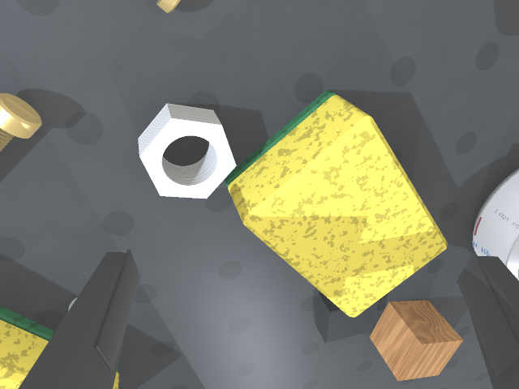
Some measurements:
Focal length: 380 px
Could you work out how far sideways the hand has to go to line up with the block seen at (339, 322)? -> That's 1.4 in to the right.
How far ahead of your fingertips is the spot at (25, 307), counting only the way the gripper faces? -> Roughly 0.8 in.
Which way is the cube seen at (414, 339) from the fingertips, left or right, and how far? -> About 3.3 in to the right.
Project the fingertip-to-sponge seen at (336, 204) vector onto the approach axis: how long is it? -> That'd be 1.5 in.
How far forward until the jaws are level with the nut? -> The nut is 1.9 in ahead.
